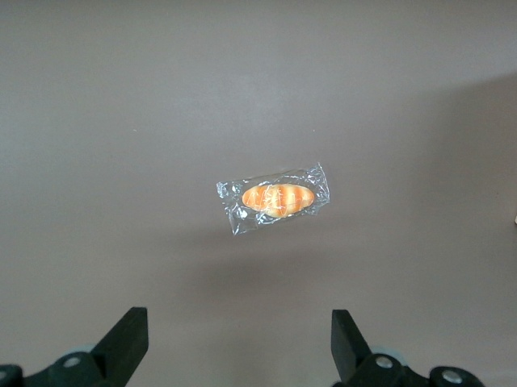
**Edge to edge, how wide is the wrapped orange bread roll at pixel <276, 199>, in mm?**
65

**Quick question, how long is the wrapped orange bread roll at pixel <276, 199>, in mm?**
136

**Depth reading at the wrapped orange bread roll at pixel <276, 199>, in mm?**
589

